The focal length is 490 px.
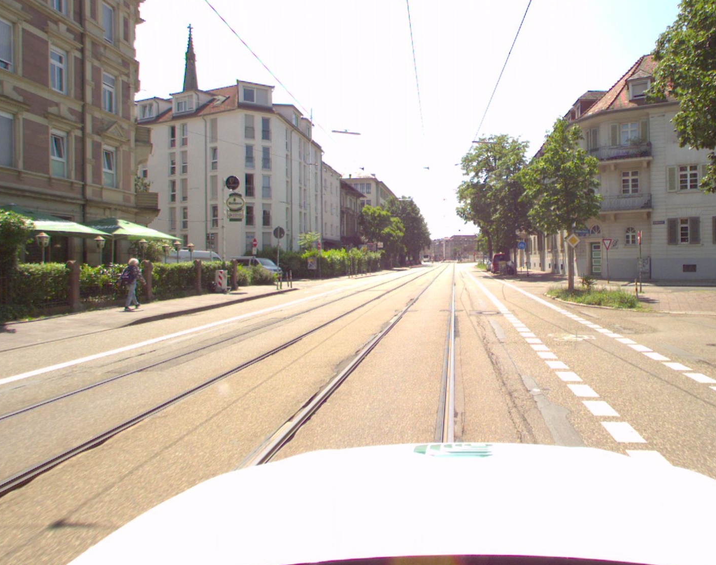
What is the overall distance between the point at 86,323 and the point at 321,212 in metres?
50.7

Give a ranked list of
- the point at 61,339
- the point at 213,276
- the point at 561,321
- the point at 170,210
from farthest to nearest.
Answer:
the point at 170,210 → the point at 213,276 → the point at 61,339 → the point at 561,321

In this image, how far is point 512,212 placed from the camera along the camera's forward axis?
121ft

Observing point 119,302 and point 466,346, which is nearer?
point 466,346

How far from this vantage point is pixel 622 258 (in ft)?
98.3

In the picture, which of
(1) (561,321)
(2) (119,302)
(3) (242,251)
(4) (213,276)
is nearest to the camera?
(1) (561,321)

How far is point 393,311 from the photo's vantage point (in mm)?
14799

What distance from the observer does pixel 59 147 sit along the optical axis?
24.3m

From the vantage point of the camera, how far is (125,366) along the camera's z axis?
8.37 metres

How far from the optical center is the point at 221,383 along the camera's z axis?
22.3 feet

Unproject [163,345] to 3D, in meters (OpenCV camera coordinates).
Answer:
(-3.62, 1.18, 10.43)

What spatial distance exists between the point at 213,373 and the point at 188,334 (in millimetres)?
4898

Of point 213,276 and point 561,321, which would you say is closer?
point 561,321

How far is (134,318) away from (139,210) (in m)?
15.2

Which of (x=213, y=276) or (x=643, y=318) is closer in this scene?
(x=643, y=318)

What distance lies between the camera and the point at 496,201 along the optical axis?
4185 centimetres

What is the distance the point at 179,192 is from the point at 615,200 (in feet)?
133

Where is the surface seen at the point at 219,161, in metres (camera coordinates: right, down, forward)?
(-12.17, -11.06, 47.60)

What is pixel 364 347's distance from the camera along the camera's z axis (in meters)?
8.96

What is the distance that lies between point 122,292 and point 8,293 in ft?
15.4

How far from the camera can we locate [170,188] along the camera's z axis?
52479 mm

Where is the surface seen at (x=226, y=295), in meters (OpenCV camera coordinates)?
(-5.52, 0.51, 23.22)

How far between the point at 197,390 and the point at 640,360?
6197 millimetres
